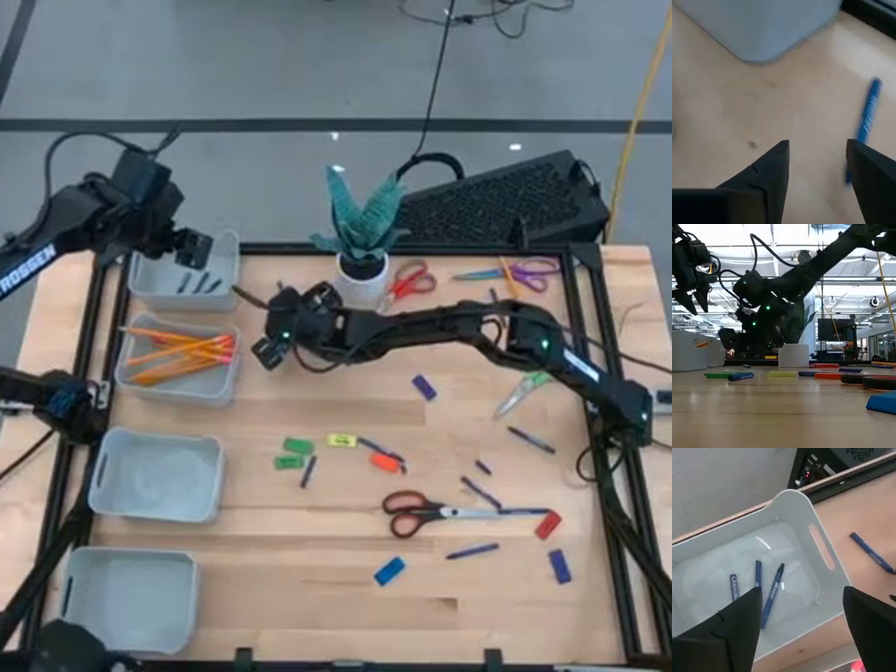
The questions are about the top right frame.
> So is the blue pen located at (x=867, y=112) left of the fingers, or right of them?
Right
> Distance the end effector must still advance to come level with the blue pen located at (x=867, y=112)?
49 mm
